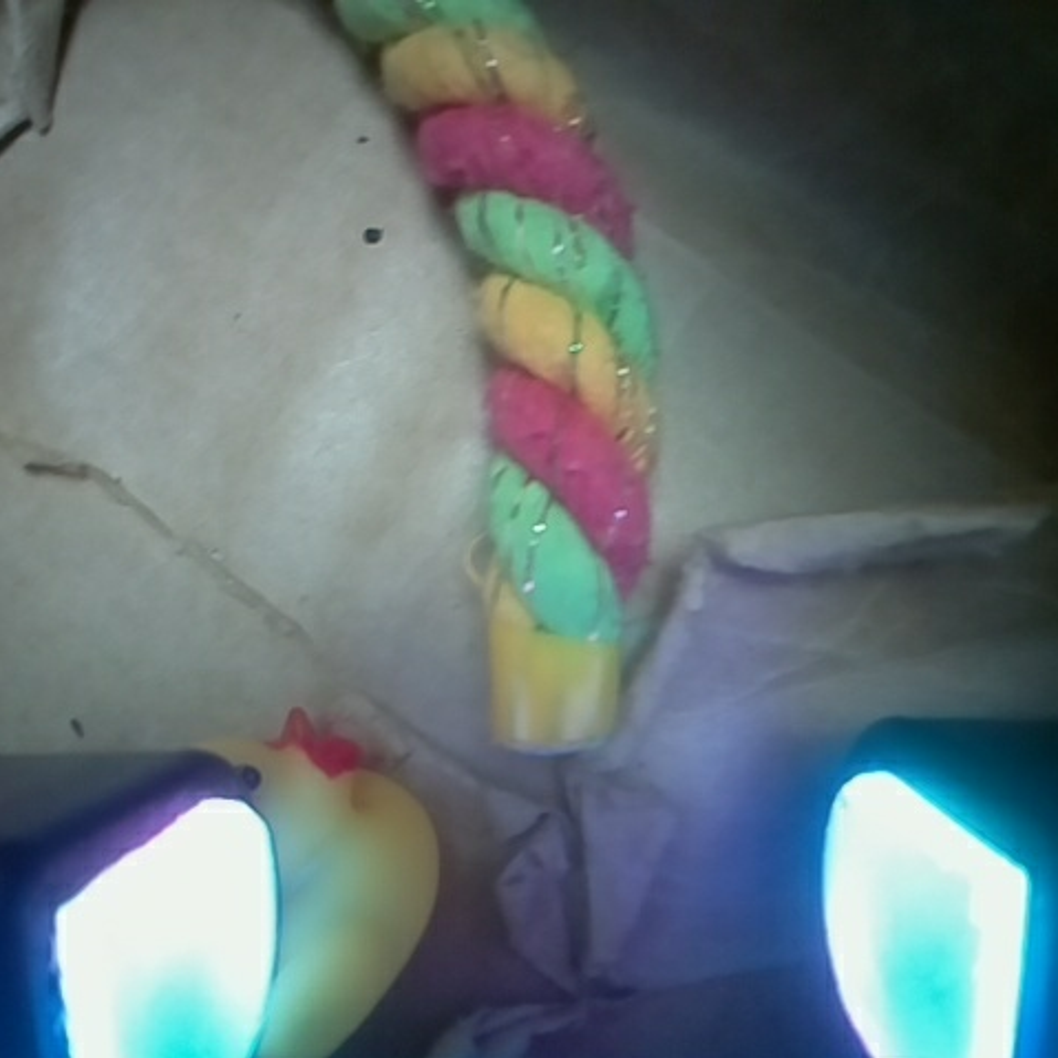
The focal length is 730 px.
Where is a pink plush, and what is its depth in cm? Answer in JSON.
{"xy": [478, 149], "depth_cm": 7.6}
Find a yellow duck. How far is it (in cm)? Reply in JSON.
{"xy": [354, 838], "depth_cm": 7.8}
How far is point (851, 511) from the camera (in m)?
0.085
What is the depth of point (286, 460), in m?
0.086
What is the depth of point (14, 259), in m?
0.086
